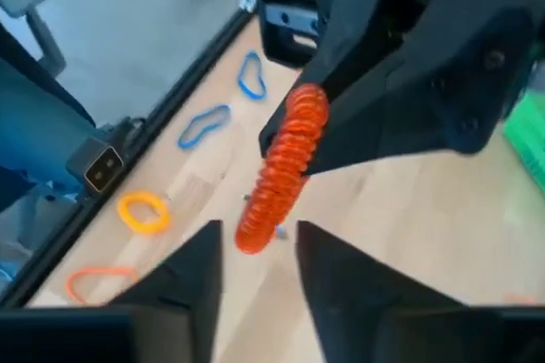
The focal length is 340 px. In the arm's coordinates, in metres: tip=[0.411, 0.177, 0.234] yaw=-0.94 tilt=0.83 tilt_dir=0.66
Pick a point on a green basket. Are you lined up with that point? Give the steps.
Green basket: pixel (539, 121)
Where the gripper would land, going straight down: (252, 313)
Offset right in the image: about 0.299 m
Offset up in the image: about 0.178 m
Image right, in the arm's axes = (cos(yaw), sin(yaw)) = (cos(-0.94), sin(-0.94)) = (0.590, -0.808)
Image up, in the arm's axes = (-sin(yaw), cos(yaw)) = (0.808, 0.590)
Move = offset right * image right + offset up * image up = 0.299 * (0.590, -0.808) + 0.178 * (0.808, 0.590) = (0.320, -0.137) m
Target = tip + move = (0.411, 0.177) + (0.320, -0.137) = (0.731, 0.040) m
Length of the move = sqrt(0.320^2 + (-0.137)^2) = 0.348 m
Lined up (within 0.02 m)? 0.348 >= 0.02, so no
